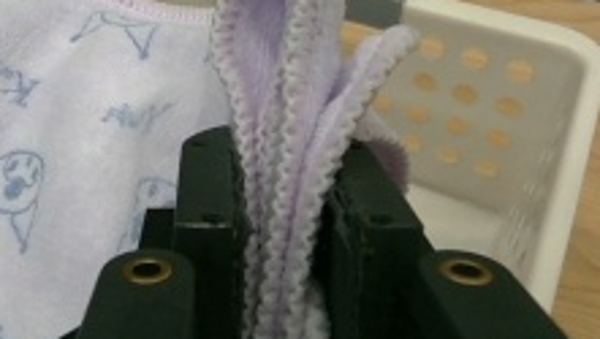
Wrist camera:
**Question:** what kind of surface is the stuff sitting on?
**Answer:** It looks like a light brown wood-grain surface.

**Question:** What's the distance from my viewpoint to pixel (443, 139) in centimetres?
**Answer:** around 23.7 cm

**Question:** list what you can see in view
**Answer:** A lavender cloth with stitched edges held in black gripper jaws, a pale cloth with blue drawings, and a white basket with holes.

**Question:** Is the towel located at (297, 88) located more distant from the camera compared to pixel (487, 1)?
**Answer:** no

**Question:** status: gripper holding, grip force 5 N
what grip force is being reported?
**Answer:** 5 N

**Question:** How far back from the lens is the perforated basket located at (500, 88) in centimetres?
**Answer:** around 21.2 cm

**Question:** How far is it from the perforated basket located at (500, 88) over to the towel located at (297, 88) in centimetres?
**Answer:** around 13.7 cm

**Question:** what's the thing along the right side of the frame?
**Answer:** a white basket with round holes

